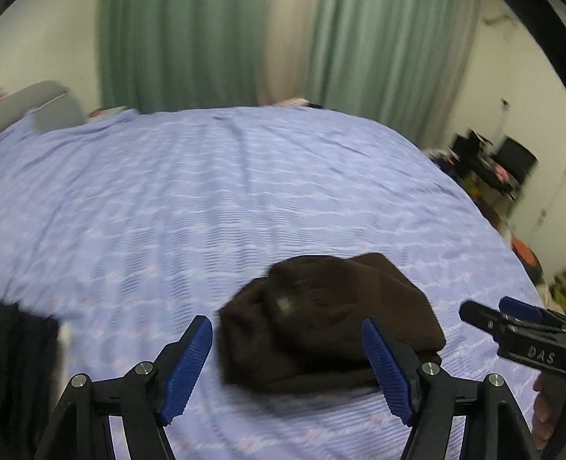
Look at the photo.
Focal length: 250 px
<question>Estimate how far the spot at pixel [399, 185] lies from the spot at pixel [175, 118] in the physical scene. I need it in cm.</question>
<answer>~96.1 centimeters</answer>
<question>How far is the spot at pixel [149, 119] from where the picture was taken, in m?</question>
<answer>Roughly 0.978 meters.</answer>
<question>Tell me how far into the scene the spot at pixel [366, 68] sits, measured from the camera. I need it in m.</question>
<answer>Close to 1.659 meters.</answer>
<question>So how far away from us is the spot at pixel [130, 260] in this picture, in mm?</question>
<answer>The spot at pixel [130, 260] sits about 367 millimeters away.</answer>
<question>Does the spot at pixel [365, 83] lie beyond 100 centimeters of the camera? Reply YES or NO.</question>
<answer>YES</answer>
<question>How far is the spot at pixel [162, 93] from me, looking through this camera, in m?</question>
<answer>Its depth is about 1.643 meters.</answer>
